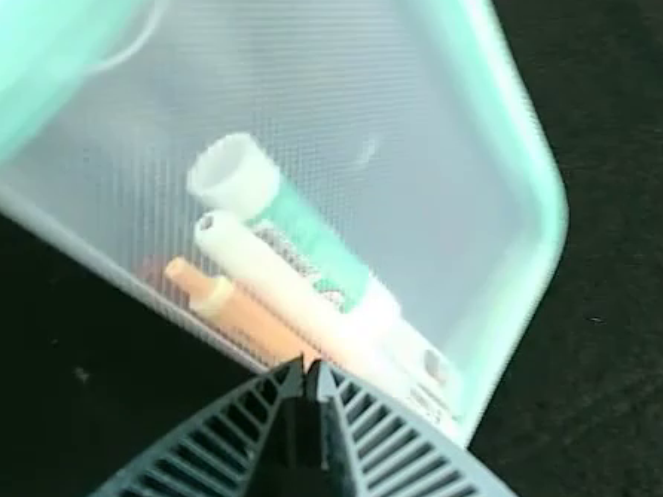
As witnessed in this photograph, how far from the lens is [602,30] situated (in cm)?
29.8

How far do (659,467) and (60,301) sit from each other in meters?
0.241

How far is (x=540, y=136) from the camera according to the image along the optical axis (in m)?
0.286

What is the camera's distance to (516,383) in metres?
0.257

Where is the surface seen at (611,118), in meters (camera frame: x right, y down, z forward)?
(0.119, -0.055, 0.287)

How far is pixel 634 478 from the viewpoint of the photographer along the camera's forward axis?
24.5 centimetres

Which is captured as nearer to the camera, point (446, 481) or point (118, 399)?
point (446, 481)

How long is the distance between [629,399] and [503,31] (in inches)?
6.42

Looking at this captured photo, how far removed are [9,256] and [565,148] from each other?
9.26 inches

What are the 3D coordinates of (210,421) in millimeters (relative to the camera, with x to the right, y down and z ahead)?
(-20, 29, 113)

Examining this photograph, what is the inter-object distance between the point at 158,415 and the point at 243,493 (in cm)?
17.5

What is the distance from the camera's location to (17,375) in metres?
0.271

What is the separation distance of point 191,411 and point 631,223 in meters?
0.191

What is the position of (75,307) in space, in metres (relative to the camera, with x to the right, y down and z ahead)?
(-0.103, 0.024, 0.277)

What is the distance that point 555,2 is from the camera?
0.302m

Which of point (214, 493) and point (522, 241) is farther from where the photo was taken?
point (522, 241)

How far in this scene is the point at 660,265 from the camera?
0.268 meters

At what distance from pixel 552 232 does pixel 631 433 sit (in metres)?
0.083

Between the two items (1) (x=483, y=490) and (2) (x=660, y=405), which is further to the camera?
(2) (x=660, y=405)

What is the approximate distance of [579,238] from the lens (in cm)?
27.2

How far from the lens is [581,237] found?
273 mm
